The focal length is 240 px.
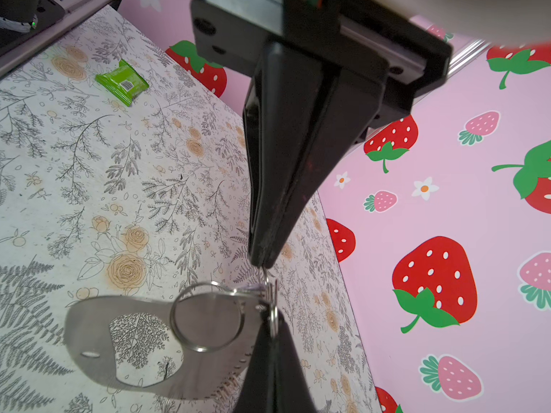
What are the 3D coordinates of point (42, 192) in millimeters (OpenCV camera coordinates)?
(-234, -13, 241)

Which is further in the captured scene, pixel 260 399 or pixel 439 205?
pixel 439 205

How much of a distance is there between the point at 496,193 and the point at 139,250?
704 millimetres

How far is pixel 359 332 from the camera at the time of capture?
0.61 meters

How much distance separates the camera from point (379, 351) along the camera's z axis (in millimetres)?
571

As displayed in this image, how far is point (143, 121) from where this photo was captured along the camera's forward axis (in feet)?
1.29

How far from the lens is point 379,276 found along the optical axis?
0.64m

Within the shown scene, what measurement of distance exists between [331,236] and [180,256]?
1.856 ft

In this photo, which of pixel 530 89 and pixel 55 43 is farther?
pixel 530 89

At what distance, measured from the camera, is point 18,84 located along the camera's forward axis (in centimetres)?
27.3

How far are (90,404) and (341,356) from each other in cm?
41.8

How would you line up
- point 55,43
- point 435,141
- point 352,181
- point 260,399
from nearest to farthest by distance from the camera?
1. point 260,399
2. point 55,43
3. point 435,141
4. point 352,181

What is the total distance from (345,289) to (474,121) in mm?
535

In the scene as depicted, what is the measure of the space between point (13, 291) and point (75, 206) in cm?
8.9

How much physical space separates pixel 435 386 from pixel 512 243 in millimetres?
308

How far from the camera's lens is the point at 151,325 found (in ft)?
0.84

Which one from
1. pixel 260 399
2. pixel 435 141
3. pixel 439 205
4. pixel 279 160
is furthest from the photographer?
pixel 435 141

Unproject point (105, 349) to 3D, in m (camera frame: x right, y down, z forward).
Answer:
(-0.152, 0.120, 0.219)

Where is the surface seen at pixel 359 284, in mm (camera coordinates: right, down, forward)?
(230, 200, 667)

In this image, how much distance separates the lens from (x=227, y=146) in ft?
1.81

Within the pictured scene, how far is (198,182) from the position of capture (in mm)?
421

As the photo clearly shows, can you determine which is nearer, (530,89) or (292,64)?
(292,64)

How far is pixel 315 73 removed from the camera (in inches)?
3.12
